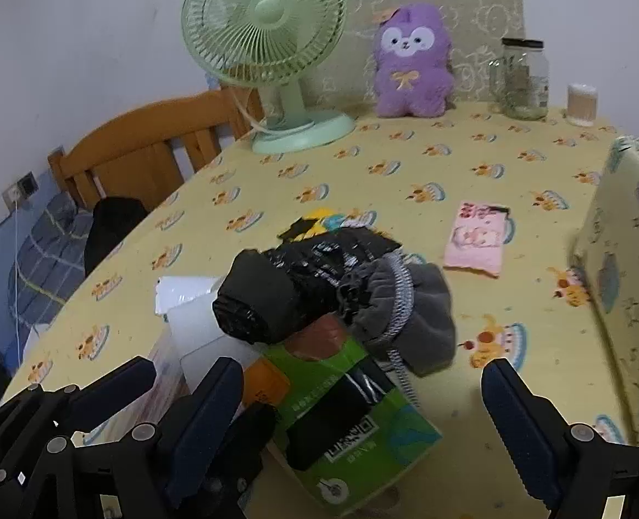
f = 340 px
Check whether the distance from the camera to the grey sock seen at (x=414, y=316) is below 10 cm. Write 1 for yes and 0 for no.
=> 0
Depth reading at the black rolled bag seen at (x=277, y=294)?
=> 14.4 cm
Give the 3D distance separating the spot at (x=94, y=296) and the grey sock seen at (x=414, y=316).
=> 32.0 cm
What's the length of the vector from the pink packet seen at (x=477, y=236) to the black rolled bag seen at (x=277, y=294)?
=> 15.5 cm
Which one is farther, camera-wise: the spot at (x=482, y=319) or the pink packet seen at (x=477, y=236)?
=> The pink packet seen at (x=477, y=236)
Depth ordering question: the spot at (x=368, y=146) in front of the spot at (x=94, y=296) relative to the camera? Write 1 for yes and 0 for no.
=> 0
